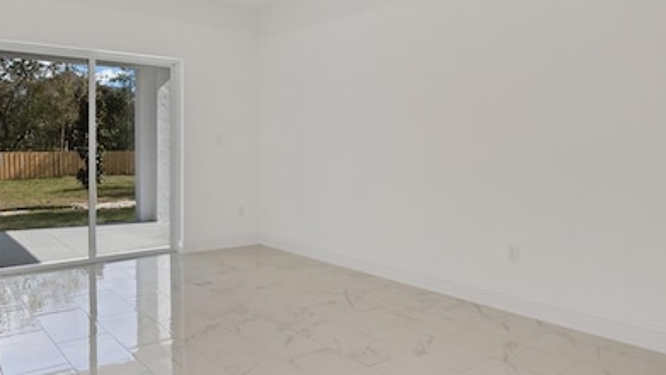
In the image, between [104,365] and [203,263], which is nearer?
[104,365]

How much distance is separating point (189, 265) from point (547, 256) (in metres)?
3.11

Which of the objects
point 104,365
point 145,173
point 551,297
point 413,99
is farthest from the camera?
point 145,173

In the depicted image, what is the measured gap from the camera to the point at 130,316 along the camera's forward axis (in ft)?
11.8

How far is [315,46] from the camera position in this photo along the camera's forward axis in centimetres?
540

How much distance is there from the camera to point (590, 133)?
11.9ft

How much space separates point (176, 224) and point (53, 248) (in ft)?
4.11

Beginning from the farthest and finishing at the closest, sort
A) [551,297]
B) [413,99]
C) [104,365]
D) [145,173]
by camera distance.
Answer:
1. [145,173]
2. [413,99]
3. [551,297]
4. [104,365]

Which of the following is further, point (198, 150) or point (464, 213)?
point (198, 150)

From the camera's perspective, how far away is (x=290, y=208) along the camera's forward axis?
5.86 m

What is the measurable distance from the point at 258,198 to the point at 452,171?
2619 mm

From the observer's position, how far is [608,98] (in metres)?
3.51

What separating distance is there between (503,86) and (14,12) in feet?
13.4

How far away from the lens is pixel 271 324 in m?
3.55

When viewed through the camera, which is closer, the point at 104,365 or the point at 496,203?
the point at 104,365

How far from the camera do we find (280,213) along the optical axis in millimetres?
5987

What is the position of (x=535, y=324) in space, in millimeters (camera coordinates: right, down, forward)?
(1317, 898, 3825)

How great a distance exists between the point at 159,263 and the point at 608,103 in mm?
3988

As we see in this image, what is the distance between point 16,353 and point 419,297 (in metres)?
2.85

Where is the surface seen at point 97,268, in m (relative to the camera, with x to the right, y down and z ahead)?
(-2.22, 0.76, 4.84)

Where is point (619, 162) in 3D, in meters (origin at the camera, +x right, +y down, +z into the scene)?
(1.72, -0.16, 3.51)

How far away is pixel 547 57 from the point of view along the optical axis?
12.4ft

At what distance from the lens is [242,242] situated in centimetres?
615
